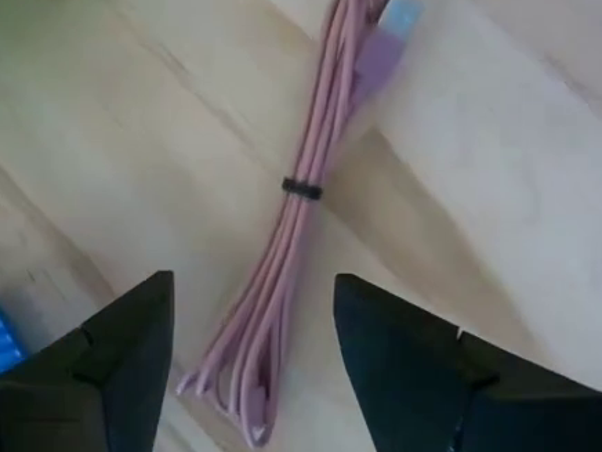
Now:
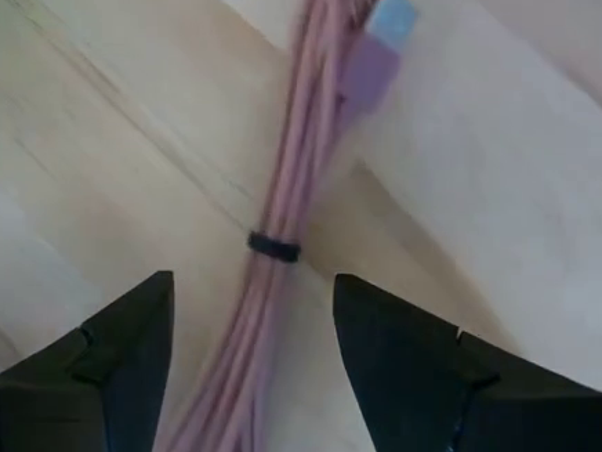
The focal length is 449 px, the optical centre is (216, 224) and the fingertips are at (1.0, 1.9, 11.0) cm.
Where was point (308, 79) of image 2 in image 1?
[331, 60]
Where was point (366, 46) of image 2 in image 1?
[378, 35]
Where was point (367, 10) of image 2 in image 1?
[382, 7]
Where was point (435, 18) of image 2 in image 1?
[439, 14]
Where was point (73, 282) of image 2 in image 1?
[145, 222]
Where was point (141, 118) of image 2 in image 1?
[206, 94]
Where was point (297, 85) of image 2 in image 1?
[323, 65]
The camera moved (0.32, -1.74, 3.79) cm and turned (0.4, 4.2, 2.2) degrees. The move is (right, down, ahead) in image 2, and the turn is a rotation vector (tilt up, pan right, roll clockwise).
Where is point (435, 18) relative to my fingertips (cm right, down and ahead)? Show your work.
In image 1: (439, 14)
Lens distortion: small
Without the rotation = (439, 14) rotated by (-0.4, -4.2, -2.2) degrees = (391, 17)
Shift in x = 391 − 435 = -44 px
Pixels from centre = 391 − 216 = 175 px
Depth = (focal length × move right − pixels from centre × move ahead) ÷ shift = (449 × 0.32 − 175 × 3.79) ÷ (-44) = (143.68 − 663.25) ÷ (-44) = -519.57 ÷ (-44) = 11.8 cm
Right of the camera = (x − centre x) × depth ÷ focal length = (435 − 216) × 11.8 ÷ 449 = 5.8 cm
Down from the camera = (y − centre y) × depth ÷ focal length = (18 − 224) × 11.8 ÷ 449 = -5.4 cm
Offset = (right, down, depth) − fingertips = (5.8, -5.4, 11.8) − (1.0, 1.9, 11.0) = (4.8, -7.3, 0.8) cm
Between the fingers? no
